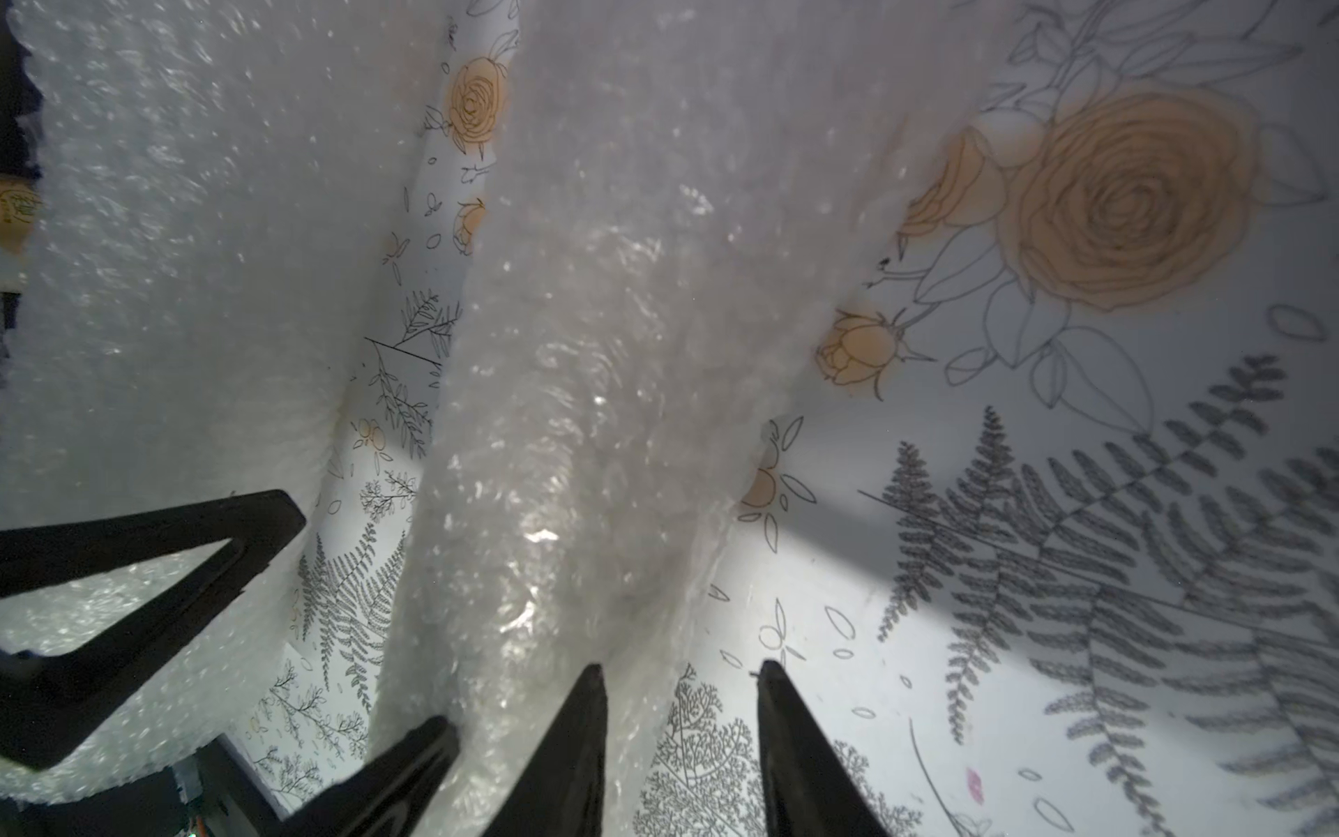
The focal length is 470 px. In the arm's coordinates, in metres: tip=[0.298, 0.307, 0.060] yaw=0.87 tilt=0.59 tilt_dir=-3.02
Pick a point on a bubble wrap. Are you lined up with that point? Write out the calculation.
Bubble wrap: at (230, 152)
Where the gripper would land: (749, 595)
Gap right in the picture: about -0.136 m
Gap up in the picture: about 0.118 m
Picture right, in the arm's axes = (cos(yaw), sin(yaw)) = (cos(0.87), sin(0.87)) = (0.645, 0.764)
Picture up, in the arm's axes = (-sin(yaw), cos(yaw)) = (-0.764, 0.645)
Move = gap right * picture right + gap up * picture up = -0.136 * (0.645, 0.764) + 0.118 * (-0.764, 0.645) = (-0.178, -0.028) m
Goal = tip + move = (0.298, 0.307) + (-0.178, -0.028) = (0.120, 0.279) m
Length of the move = sqrt((-0.178)^2 + (-0.028)^2) = 0.180 m
Lined up (within 0.02 m)? 0.180 >= 0.02, so no
